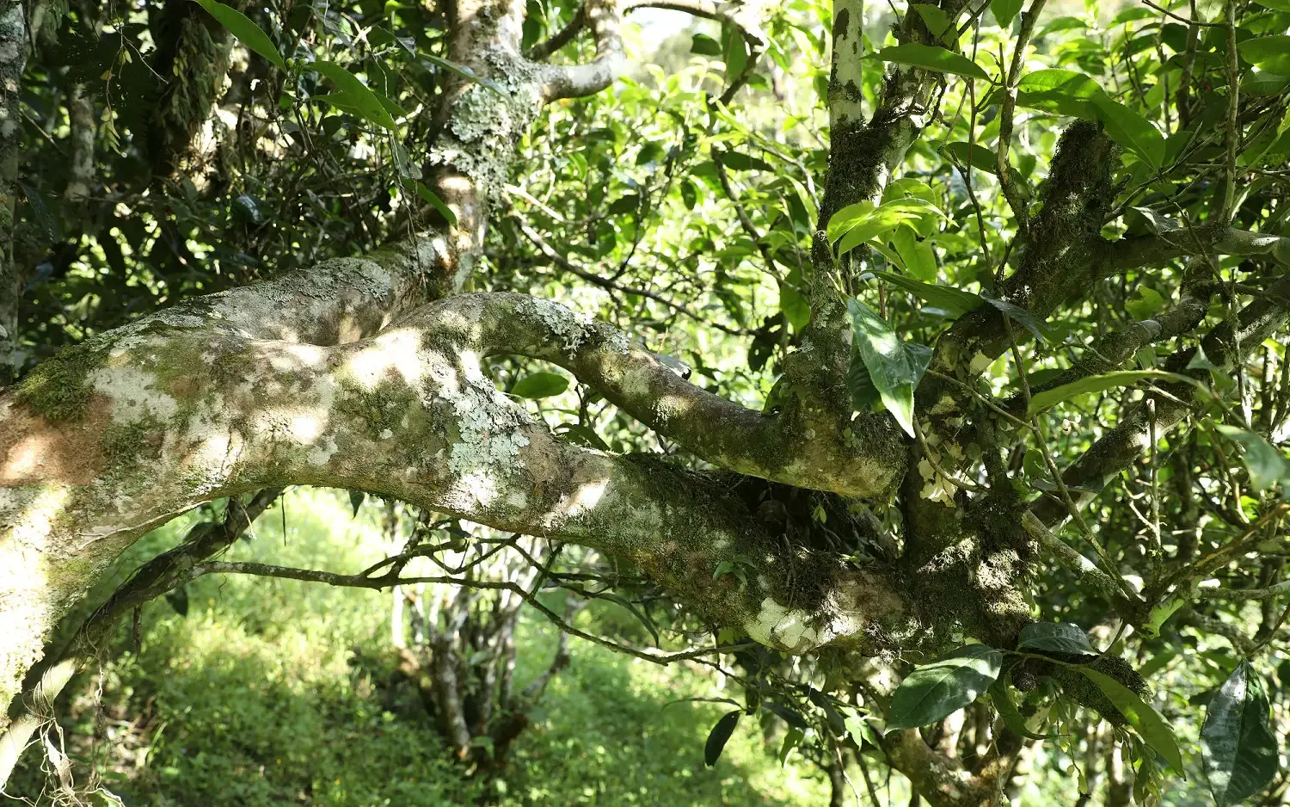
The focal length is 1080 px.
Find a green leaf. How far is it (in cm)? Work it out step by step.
Position in the image: (1101, 386)
Opposite edges: (1031, 399), (1197, 381)
Size in the image = √((1197 − 1031)² + (399 − 381)²) = 167 px
True size ≈ 10.7 cm
Distance = focal length × true size / size in the image = 1080 × 10.7 / 167 = 69.2 cm
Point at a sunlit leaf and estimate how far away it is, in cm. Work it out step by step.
Position in the image: (943, 686)
Opposite edges: (887, 719), (1000, 652)
Size in the image = √((1000 − 887)² + (719 − 652)²) = 131 px
True size ≈ 9.7 cm
Distance = focal length × true size / size in the image = 1080 × 9.7 / 131 = 80.0 cm
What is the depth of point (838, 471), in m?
0.900
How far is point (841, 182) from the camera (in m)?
0.942
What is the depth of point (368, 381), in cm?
83.4
